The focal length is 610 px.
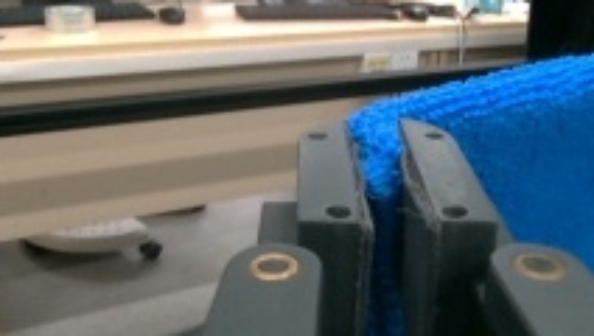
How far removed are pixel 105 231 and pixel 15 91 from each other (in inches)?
27.48

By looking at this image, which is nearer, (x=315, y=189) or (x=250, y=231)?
(x=315, y=189)

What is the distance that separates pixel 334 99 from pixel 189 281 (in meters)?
0.837

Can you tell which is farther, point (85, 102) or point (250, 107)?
point (250, 107)

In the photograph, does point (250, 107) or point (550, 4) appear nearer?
point (250, 107)

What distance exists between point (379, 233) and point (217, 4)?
1692 millimetres

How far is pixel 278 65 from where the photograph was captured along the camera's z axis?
1.423m

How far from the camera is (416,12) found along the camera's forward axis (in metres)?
1.665

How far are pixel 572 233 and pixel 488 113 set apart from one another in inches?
2.33

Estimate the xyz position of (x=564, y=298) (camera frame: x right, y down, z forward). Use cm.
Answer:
(2.8, 1.4, 6.4)

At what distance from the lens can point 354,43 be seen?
58.37 inches

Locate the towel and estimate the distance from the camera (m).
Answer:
(584, 208), 0.152 m

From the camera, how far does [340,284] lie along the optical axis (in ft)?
0.262

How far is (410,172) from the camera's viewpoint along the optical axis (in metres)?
0.088

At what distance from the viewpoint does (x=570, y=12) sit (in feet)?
4.594

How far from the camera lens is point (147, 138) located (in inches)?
54.25

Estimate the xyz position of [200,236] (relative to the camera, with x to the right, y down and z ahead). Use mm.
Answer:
(-309, 218, 1971)

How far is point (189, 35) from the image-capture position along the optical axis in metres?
1.363
